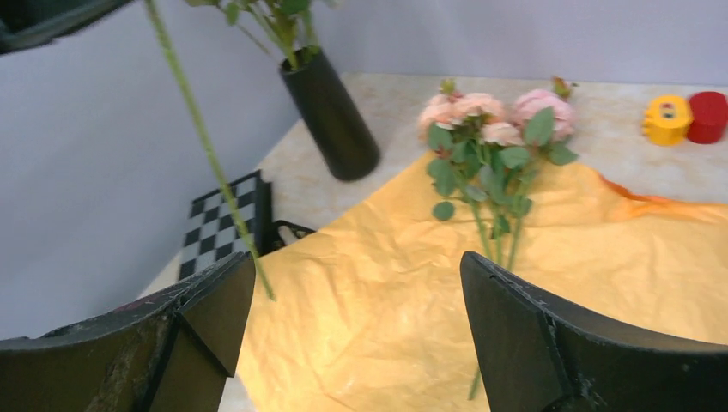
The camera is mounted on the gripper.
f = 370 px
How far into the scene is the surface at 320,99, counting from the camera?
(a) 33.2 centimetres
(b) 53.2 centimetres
b
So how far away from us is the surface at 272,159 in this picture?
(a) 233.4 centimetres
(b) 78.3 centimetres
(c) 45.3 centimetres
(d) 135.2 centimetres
b
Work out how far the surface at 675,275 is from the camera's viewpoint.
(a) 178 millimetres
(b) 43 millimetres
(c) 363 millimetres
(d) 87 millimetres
c
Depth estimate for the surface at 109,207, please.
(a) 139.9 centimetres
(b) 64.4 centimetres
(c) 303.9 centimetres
b
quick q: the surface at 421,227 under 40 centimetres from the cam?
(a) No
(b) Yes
a
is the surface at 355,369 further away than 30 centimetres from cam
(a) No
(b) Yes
b
